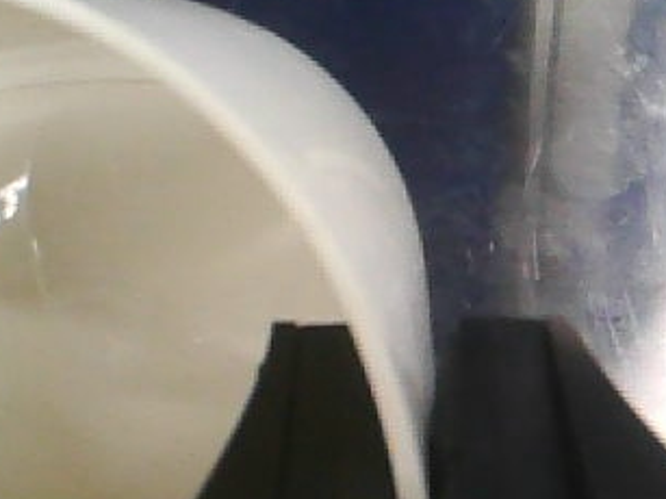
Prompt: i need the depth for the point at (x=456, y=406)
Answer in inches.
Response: I'd estimate 3.8 inches.

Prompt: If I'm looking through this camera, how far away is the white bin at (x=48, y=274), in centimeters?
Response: I'd say 17.4 centimeters.

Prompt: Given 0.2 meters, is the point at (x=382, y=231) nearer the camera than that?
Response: yes

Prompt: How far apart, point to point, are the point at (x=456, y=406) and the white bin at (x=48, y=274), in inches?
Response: 3.8 inches or so.

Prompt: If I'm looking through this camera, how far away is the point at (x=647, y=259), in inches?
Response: Around 12.2 inches.

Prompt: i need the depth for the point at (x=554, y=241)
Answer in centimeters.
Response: It's 31.2 centimeters away.

